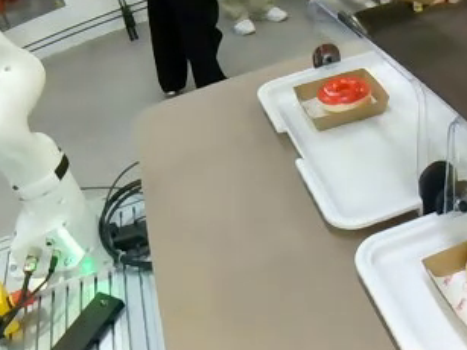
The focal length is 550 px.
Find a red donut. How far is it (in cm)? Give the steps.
Pixel: (344, 92)
Opposite edges: (318, 93), (370, 93)
Size in the image = 370 - 318 = 52 px
True size ≈ 9.2 cm
Distance = focal length × true size / size in the image = 550 × 9.2 / 52 = 97.3 cm
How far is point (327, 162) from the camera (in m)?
0.846
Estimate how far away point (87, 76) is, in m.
3.629
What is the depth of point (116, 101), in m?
3.201
